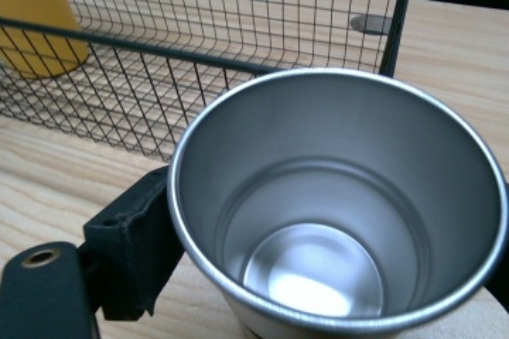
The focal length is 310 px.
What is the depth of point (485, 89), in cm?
23.6
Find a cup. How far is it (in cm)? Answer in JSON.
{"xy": [338, 202], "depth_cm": 11.4}
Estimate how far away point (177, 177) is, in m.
0.066
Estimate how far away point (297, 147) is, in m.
0.102
